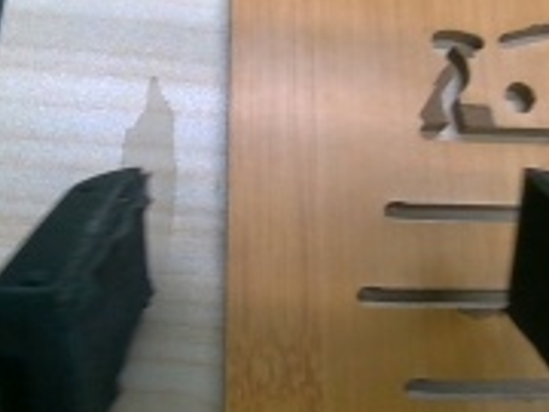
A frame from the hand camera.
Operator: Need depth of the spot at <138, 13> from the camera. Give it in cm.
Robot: 12.8 cm
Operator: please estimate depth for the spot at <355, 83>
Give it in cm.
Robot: 12.8 cm
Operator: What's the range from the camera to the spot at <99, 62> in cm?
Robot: 12.5 cm
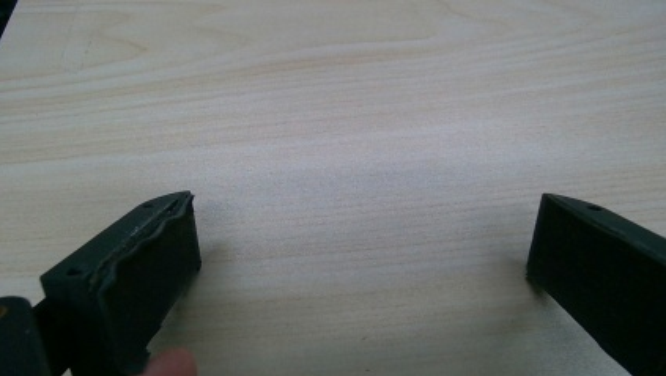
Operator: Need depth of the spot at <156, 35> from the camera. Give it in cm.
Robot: 14.9 cm
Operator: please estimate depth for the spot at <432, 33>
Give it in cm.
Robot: 14.7 cm
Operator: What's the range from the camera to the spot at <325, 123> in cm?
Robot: 12.8 cm
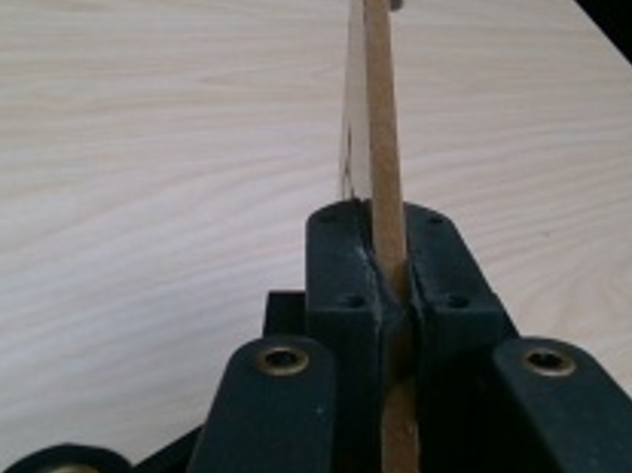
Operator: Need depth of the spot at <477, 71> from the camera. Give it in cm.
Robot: 46.8 cm
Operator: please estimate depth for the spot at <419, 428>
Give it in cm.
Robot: 8.0 cm
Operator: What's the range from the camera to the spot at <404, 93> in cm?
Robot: 41.5 cm
